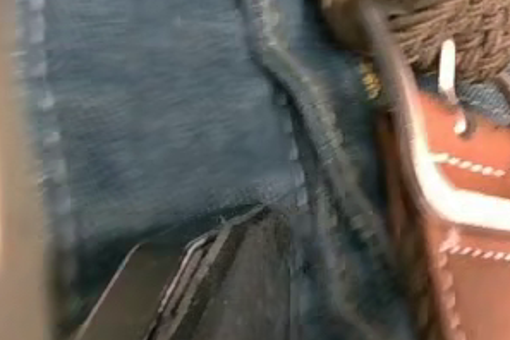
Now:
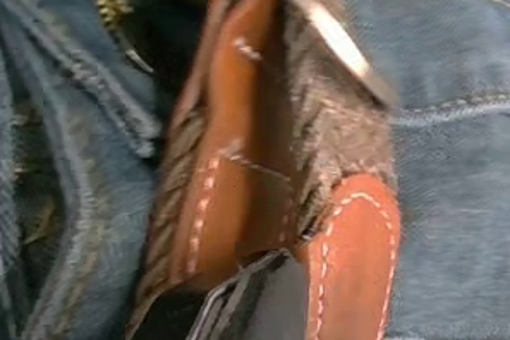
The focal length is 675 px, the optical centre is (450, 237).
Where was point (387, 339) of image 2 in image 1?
out of view
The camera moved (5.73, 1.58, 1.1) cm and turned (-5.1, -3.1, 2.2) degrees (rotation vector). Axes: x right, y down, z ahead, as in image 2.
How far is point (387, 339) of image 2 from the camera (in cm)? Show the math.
Match in image 1: out of view, so can't triangulate
Estimated depth ≈ 14.6 cm
